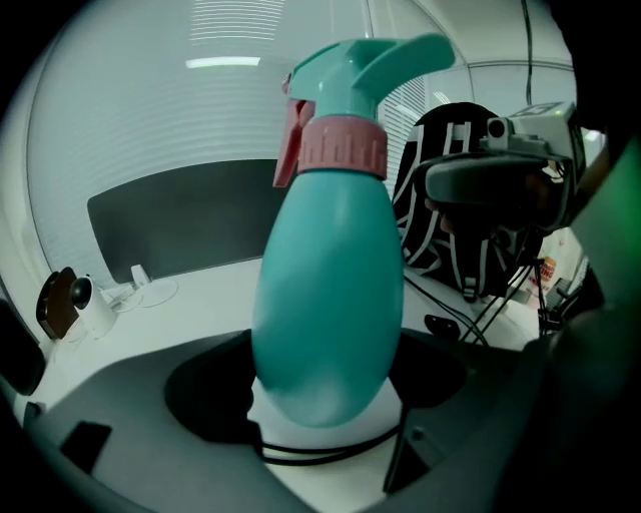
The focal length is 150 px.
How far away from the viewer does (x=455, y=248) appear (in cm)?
24.7

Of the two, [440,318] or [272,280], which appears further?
[440,318]

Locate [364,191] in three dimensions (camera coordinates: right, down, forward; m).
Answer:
(0.019, -0.028, 0.060)

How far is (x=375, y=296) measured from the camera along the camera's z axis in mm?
61

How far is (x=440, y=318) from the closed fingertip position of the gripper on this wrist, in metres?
0.241

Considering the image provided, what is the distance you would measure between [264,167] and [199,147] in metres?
0.179

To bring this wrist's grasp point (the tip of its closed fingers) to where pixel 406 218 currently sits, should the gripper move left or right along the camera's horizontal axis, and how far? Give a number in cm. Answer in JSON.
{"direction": "right", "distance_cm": 21.0}

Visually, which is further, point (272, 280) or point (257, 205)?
point (257, 205)

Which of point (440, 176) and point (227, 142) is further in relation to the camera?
point (227, 142)

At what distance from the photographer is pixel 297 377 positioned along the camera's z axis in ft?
0.210

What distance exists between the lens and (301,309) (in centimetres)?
6.0

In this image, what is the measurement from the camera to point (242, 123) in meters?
0.280

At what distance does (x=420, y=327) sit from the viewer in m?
0.214

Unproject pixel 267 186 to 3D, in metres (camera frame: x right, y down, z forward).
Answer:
(-0.125, -0.167, 0.332)

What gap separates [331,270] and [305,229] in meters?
0.019

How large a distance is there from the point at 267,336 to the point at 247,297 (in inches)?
9.26

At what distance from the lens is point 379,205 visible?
62 millimetres

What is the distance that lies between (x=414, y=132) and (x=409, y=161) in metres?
0.074

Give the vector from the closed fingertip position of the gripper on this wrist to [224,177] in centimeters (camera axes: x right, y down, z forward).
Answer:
(-21.9, -22.7, 17.0)

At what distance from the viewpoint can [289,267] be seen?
0.063 meters

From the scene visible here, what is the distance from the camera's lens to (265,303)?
0.224 feet

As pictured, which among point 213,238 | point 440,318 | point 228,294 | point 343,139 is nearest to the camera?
point 343,139

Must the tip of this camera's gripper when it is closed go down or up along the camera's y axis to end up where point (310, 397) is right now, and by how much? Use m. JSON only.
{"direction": "down", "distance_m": 0.023}

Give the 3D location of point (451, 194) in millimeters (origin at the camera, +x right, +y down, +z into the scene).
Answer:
(81, -38, 72)

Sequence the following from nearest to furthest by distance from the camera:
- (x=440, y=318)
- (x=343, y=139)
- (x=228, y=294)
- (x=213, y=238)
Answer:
(x=343, y=139) → (x=440, y=318) → (x=228, y=294) → (x=213, y=238)

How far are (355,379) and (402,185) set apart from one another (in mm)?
418

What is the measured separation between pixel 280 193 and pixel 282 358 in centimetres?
36.3
